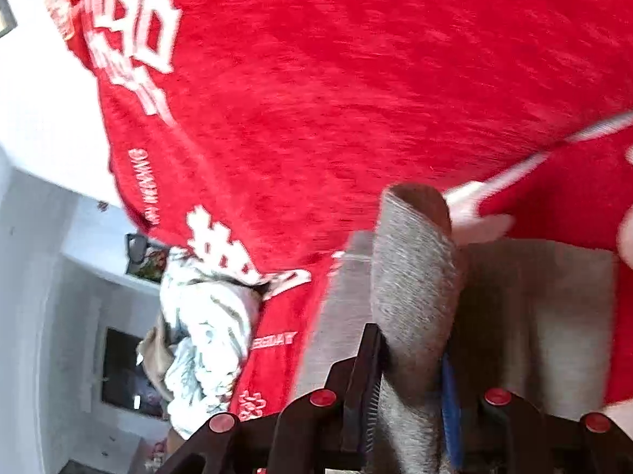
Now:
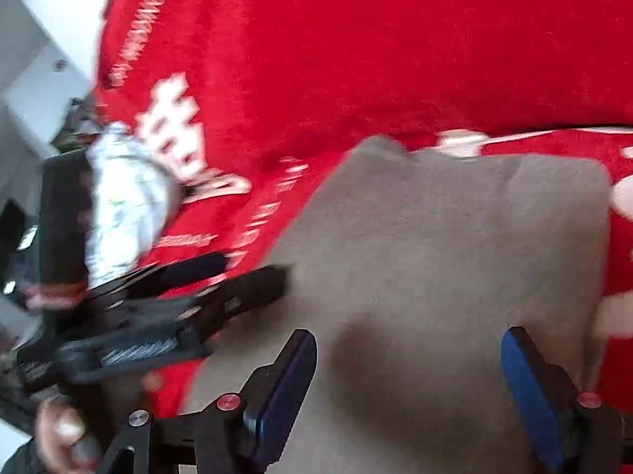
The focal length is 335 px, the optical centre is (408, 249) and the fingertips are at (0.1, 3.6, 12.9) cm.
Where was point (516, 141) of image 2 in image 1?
[513, 185]
